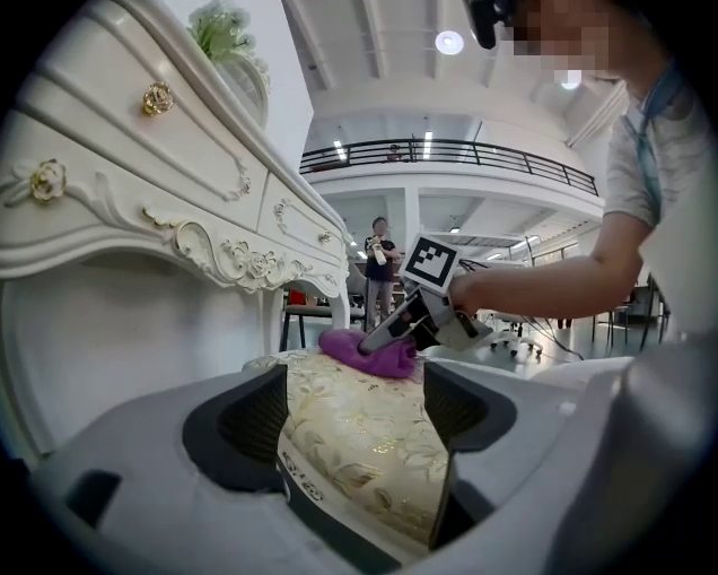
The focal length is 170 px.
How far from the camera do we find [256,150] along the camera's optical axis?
0.195 m

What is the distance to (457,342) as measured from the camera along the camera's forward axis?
205mm

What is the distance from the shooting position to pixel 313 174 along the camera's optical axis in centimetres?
286.4

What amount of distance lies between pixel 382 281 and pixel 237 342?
62.81 inches

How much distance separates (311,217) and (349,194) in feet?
9.562

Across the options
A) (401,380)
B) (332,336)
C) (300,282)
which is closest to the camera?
(401,380)

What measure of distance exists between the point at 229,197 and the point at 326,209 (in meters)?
0.281

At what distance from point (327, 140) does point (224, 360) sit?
4.290m

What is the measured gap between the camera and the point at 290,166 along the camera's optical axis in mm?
269

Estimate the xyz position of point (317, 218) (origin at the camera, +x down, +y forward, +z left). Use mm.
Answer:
(-179, 417, 107)

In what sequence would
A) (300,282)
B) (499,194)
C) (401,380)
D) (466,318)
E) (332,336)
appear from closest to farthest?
1. (401,380)
2. (466,318)
3. (332,336)
4. (300,282)
5. (499,194)

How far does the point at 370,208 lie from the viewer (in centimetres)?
362.7

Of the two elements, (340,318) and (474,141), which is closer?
(340,318)

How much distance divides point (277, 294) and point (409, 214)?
2.455 meters

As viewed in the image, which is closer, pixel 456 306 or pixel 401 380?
pixel 401 380

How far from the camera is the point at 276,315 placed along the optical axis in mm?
765

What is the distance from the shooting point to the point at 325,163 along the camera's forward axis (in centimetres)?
307.4

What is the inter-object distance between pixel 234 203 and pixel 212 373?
66.6 cm

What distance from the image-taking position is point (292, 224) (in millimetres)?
327

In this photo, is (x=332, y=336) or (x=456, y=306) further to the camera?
(x=332, y=336)

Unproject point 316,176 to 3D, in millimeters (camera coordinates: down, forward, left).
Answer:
(-2100, 2842, 804)

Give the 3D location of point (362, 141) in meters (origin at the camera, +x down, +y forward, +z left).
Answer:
(-3.101, 2.956, -0.087)

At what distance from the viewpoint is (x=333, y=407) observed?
12.9 centimetres
